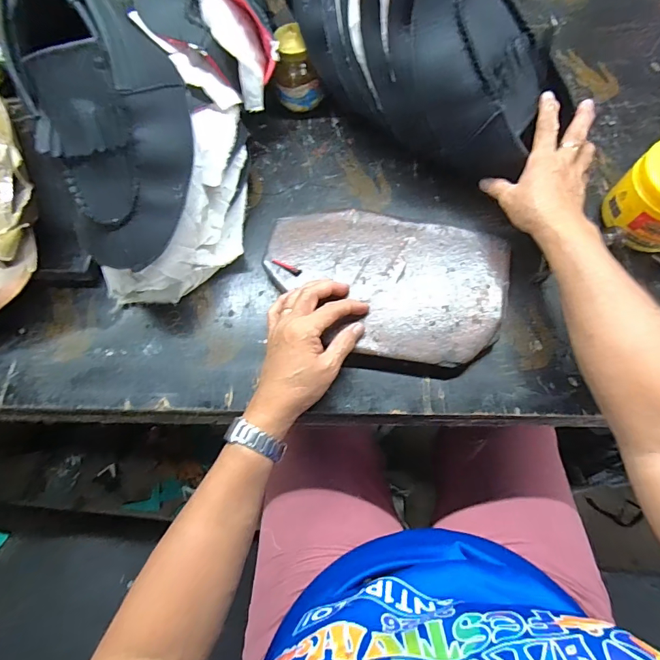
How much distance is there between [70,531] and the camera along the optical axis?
631 millimetres

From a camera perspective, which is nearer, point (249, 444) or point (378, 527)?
point (249, 444)

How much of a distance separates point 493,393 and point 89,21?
0.49 m

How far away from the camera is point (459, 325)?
42.4 cm

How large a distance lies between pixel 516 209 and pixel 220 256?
322 millimetres

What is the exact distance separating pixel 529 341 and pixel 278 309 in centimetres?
27.1

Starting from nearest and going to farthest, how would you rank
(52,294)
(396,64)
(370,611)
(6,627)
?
(370,611) < (396,64) < (52,294) < (6,627)

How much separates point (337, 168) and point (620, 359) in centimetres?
38.3

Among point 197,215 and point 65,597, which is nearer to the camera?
point 197,215

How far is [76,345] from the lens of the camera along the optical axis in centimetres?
44.9

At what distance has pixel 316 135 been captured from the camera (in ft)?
1.78

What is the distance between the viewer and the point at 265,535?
19.97 inches

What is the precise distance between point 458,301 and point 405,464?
0.77 meters

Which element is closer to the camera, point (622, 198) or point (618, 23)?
point (622, 198)

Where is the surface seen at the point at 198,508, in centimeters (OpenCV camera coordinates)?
(-11.0, 14.8, 35.2)

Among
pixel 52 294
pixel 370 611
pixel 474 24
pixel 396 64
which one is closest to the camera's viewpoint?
pixel 370 611

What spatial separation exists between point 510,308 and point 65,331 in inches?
19.44

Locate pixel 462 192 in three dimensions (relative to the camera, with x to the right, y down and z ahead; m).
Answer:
(0.169, -0.175, 0.501)

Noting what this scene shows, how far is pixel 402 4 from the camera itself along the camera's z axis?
0.36m

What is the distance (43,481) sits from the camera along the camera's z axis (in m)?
1.10

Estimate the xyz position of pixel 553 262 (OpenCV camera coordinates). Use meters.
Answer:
(0.214, -0.065, 0.382)

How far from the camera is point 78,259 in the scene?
458 millimetres

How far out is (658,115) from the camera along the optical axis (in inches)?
21.22
